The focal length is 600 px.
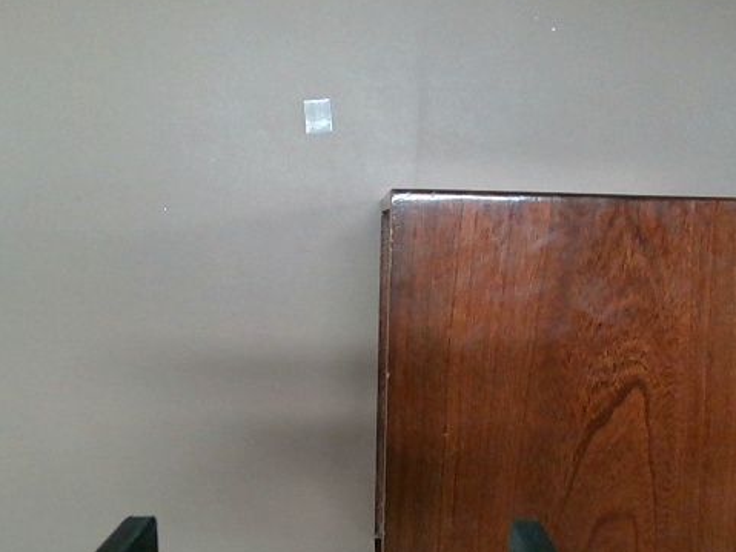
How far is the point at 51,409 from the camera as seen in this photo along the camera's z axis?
577 millimetres

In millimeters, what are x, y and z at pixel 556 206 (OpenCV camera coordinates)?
(113, -41, 357)

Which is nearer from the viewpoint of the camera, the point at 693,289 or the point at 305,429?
the point at 693,289

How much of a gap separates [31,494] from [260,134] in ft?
1.391

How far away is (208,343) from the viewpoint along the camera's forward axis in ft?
1.881

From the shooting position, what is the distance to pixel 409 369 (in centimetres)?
36.4

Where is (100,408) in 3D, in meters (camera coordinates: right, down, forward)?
(-0.263, 0.130, 0.578)

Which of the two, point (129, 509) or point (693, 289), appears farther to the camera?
point (129, 509)

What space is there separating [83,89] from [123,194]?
0.324 feet

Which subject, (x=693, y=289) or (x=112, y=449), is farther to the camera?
(x=112, y=449)

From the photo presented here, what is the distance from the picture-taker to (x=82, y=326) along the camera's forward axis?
0.570 m

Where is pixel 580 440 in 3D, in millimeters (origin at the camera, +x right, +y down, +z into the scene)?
(134, 104, 370)

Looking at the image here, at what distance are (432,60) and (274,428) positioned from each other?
0.379 meters

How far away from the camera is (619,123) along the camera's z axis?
22.03 inches

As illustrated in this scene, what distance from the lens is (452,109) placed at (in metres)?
0.556

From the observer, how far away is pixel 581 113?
0.558 metres

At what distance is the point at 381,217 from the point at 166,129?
214 millimetres

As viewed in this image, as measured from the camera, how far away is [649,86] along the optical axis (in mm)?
557

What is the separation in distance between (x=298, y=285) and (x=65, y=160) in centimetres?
24.4

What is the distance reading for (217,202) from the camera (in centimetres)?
56.1

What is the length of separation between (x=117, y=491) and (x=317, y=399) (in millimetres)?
223
